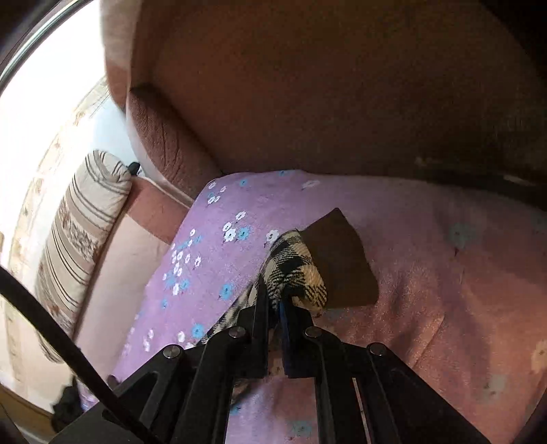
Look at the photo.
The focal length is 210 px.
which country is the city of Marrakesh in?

Marrakesh is in Morocco.

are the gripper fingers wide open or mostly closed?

mostly closed

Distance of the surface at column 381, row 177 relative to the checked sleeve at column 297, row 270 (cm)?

13.1

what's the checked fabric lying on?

a purple floral cloth

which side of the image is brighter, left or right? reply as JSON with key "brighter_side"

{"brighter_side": "left"}

